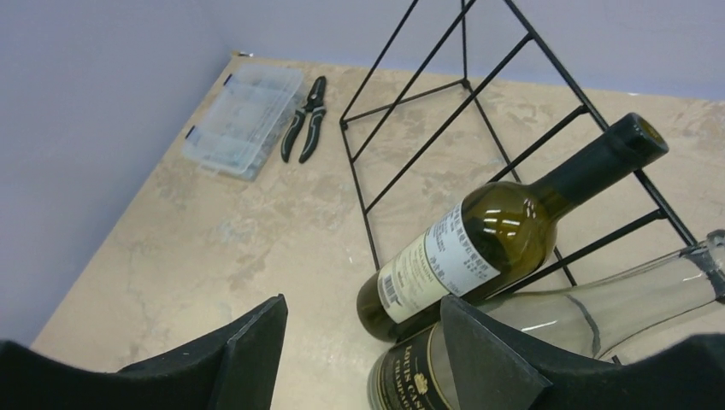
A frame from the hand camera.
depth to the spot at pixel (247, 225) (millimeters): 540
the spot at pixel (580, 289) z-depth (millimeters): 216
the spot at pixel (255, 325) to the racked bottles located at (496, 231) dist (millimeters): 193
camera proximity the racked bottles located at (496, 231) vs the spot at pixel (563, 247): racked bottles located at (496, 231)
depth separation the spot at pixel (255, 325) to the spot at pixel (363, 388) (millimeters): 295
